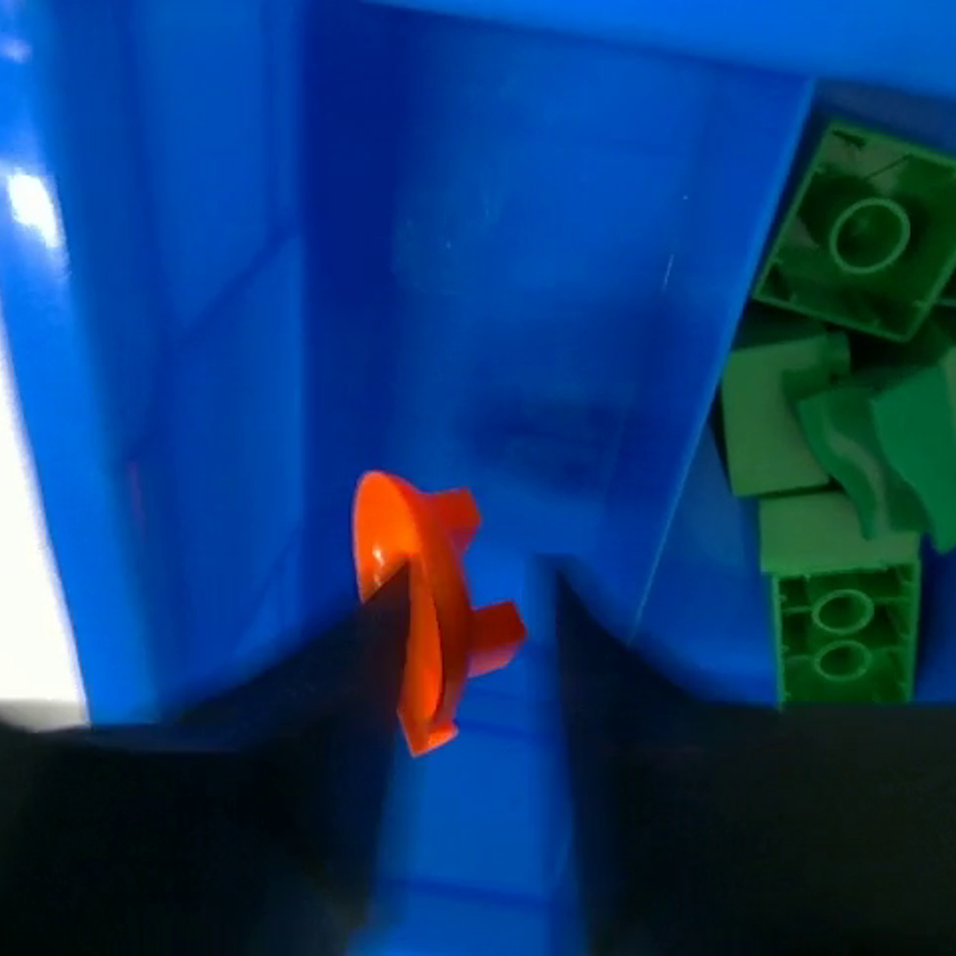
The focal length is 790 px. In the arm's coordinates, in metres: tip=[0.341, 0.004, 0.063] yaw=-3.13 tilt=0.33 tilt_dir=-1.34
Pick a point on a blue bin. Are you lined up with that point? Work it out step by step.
Blue bin: at (313, 243)
Spot straight below the gripper: (480, 571)
Offset right in the picture ≈ -0.040 m
Offset up in the picture ≈ 0.048 m
Picture right, in the arm's axes = (cos(yaw), sin(yaw)) = (cos(-3.13), sin(-3.13)) = (-1.000, -0.012)
Picture up, in the arm's axes = (-sin(yaw), cos(yaw)) = (0.012, -1.000)
Move = offset right * picture right + offset up * picture up = -0.040 * (-1.000, -0.012) + 0.048 * (0.012, -1.000) = (0.041, -0.048) m
New position = tip + move = (0.341, 0.004) + (0.041, -0.048) = (0.382, -0.044) m
Distance to move = sqrt(0.041^2 + (-0.048)^2) = 0.063 m
Lined up (within 0.02 m)? 0.063 >= 0.02, so no
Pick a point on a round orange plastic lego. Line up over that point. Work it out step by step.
Round orange plastic lego: at (405, 526)
Spot straight below the gripper: (480, 571)
Offset right in the picture ≈ -0.012 m
Offset up in the picture ≈ 0.012 m
Picture right, in the arm's axes = (cos(yaw), sin(yaw)) = (cos(-3.13), sin(-3.13)) = (-1.000, -0.012)
Picture up, in the arm's axes = (-sin(yaw), cos(yaw)) = (0.012, -1.000)
Move = offset right * picture right + offset up * picture up = -0.012 * (-1.000, -0.012) + 0.012 * (0.012, -1.000) = (0.012, -0.012) m
New position = tip + move = (0.341, 0.004) + (0.012, -0.012) = (0.353, -0.008) m
Distance to move = sqrt(0.012^2 + (-0.012)^2) = 0.017 m
Lined up to begin with (within 0.02 m)? 0.017 < 0.02, so yes
